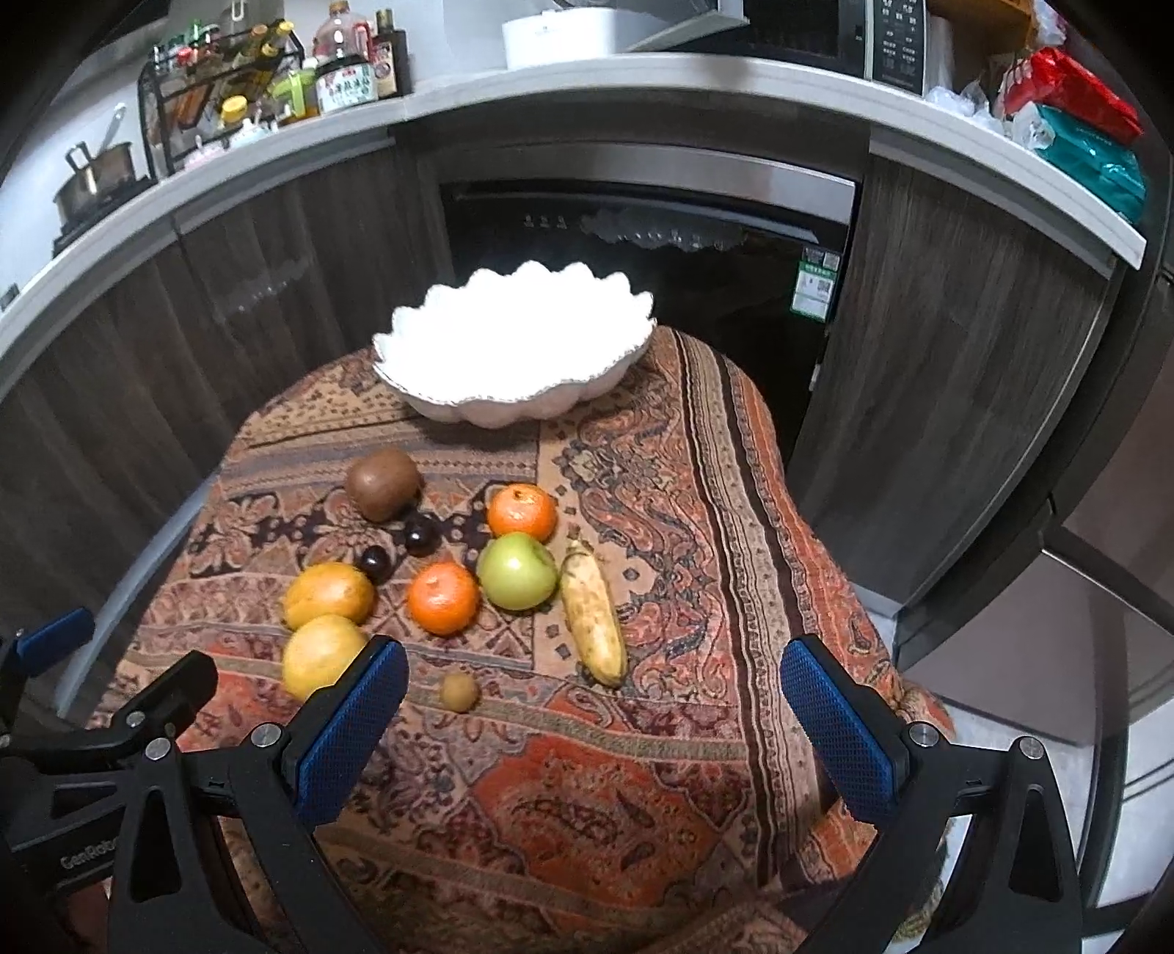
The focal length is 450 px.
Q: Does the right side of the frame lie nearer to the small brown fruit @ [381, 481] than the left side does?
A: No.
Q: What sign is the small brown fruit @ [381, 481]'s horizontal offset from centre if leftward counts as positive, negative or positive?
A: Positive.
